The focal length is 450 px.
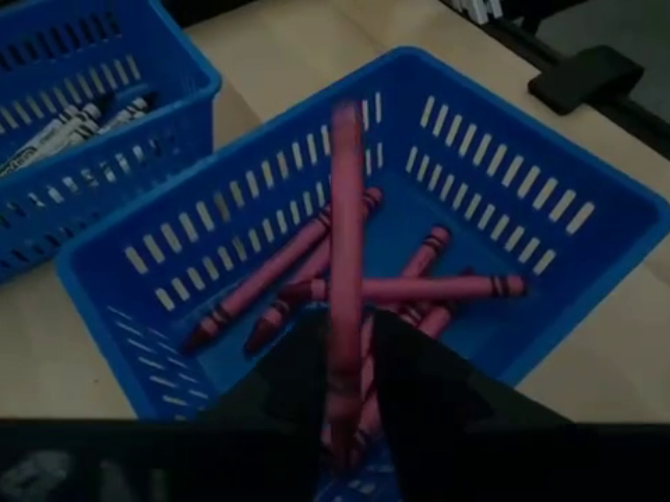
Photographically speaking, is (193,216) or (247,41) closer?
(193,216)

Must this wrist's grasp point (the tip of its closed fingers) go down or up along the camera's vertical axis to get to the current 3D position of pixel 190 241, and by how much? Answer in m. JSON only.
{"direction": "up", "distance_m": 0.023}

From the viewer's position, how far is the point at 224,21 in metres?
0.287

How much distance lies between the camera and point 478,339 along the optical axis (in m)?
0.171

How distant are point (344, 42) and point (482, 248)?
15.8cm

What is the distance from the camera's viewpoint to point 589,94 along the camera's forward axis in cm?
23.5

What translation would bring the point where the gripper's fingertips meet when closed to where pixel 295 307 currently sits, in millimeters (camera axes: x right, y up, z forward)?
(-20, -2, 63)

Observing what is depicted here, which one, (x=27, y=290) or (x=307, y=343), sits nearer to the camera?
(x=307, y=343)

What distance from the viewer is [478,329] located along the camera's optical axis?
173 mm

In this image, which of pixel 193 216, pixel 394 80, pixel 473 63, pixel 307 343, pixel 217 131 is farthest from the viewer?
pixel 473 63

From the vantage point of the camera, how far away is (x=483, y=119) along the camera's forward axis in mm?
168

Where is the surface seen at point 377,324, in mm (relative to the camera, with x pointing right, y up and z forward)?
(9, -16, 100)

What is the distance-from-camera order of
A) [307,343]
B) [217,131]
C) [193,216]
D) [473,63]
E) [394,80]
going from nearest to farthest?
[307,343]
[193,216]
[394,80]
[217,131]
[473,63]

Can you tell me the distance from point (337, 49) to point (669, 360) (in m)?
0.223

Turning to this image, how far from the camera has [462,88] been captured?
0.167 metres

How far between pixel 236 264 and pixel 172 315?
32 mm

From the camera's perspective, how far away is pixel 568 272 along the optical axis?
16.8cm

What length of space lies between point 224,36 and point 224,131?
0.277 feet

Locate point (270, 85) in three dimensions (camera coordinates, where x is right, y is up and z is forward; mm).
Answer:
(-37, 93, 252)

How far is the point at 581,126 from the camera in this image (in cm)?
23.1

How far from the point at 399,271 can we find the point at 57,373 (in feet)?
0.457

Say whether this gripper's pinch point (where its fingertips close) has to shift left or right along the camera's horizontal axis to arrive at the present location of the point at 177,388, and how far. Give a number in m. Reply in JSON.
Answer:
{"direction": "left", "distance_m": 0.051}

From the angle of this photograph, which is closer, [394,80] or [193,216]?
[193,216]

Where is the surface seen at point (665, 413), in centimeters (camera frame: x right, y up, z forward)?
(11.3, -5.6, 15.8)

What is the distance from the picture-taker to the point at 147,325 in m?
0.154

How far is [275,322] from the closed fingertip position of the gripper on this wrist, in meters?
0.063

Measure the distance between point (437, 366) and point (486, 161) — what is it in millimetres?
119
